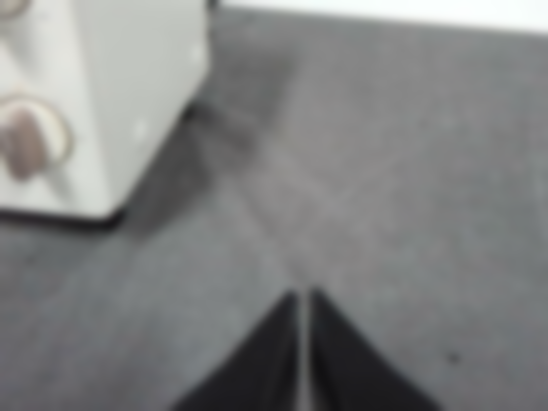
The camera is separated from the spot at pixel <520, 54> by 573 millimetres.
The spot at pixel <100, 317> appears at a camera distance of 261 millimetres.
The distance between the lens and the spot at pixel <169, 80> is 334 millimetres.
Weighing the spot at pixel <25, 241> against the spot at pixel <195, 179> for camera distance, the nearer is the spot at pixel <25, 241>.
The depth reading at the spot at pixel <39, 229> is 310 millimetres.
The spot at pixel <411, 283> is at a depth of 283 millimetres.
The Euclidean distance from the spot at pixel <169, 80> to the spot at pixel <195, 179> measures 69 millimetres.
